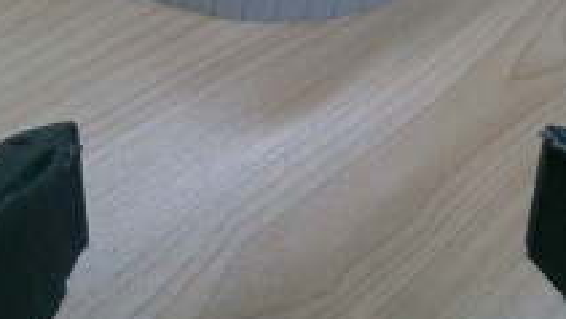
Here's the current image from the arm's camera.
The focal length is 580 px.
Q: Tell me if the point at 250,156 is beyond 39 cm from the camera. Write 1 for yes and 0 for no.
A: 0
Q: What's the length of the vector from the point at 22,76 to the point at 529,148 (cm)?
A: Approximately 15.3 cm.
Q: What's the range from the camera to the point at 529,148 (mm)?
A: 180 mm, roughly.
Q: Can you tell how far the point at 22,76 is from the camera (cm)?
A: Close to 16.5 cm.
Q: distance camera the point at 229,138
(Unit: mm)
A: The depth is 166 mm.
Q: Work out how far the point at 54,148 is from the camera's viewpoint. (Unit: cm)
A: I'd say 8.4 cm.
